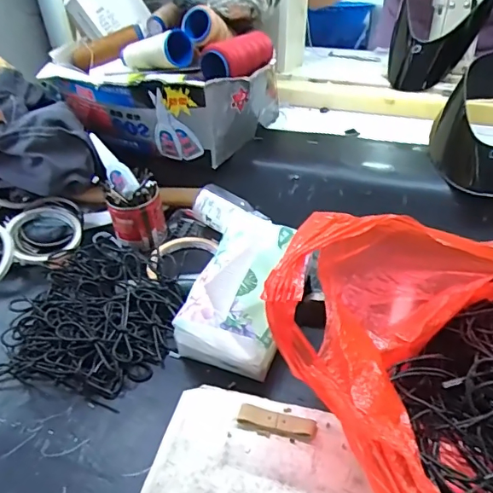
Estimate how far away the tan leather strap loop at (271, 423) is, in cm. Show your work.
Opposite edges: (237, 412), (316, 432)
Physical size ≈ 6.5 cm
Apparent size = √((316 - 237)² + (432 - 412)²) = 81 px
Focal length ≈ 490 px
Depth = focal length · physical size / apparent size = 490 · 6.5 / 81 = 39.3 cm
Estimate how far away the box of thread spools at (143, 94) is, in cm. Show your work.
Opposite edges: (37, 78), (276, 78)
Physical size ≈ 32.7 cm
Apparent size = 276 - 37 = 239 px
Depth = focal length · physical size / apparent size = 490 · 32.7 / 239 = 67.0 cm
